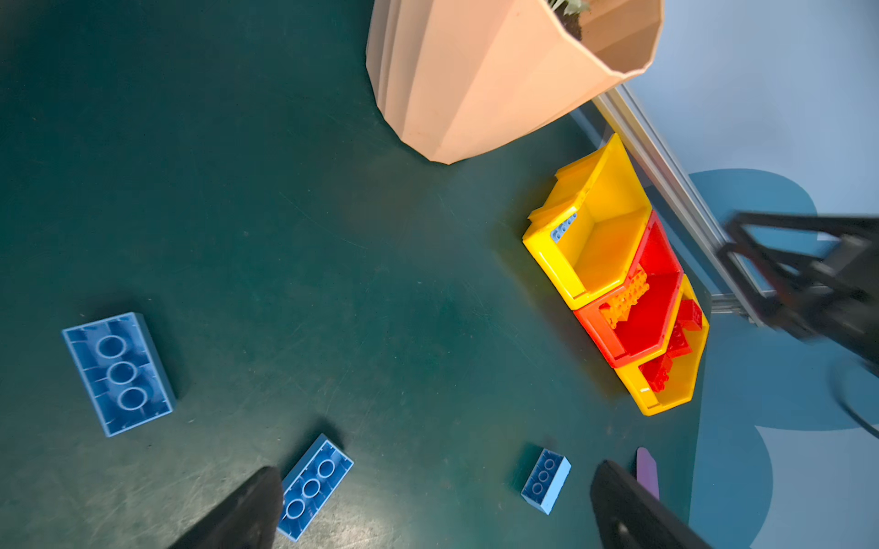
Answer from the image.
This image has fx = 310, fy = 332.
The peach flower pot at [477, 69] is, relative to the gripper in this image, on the right.
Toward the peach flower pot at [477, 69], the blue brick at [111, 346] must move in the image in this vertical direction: up.
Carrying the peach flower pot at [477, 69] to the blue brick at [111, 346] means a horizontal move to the left in the frame.
